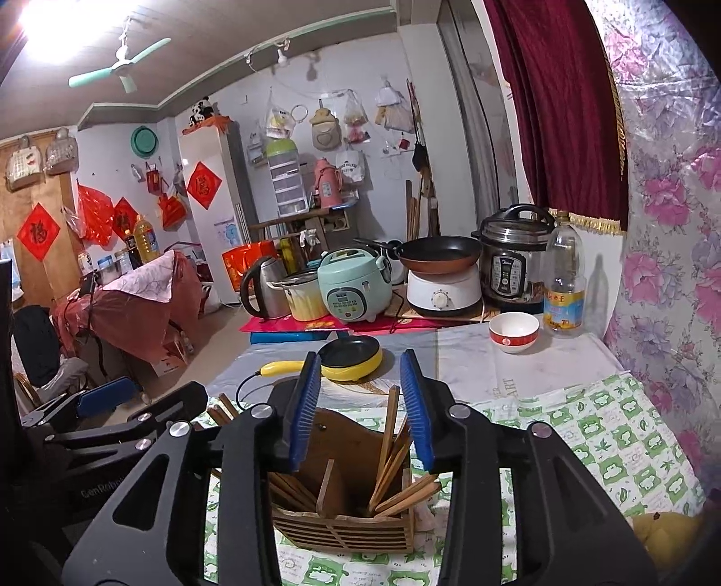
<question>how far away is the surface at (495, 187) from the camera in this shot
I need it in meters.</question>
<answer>1.900 m</answer>
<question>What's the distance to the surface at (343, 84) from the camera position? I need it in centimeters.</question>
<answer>185.5 cm</answer>
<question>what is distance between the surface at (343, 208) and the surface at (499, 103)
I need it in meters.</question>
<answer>1.536 m</answer>
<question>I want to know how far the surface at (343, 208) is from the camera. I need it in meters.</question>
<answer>1.911 m</answer>
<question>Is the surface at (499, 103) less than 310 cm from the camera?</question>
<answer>yes</answer>
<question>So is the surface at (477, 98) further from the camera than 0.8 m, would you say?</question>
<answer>yes</answer>
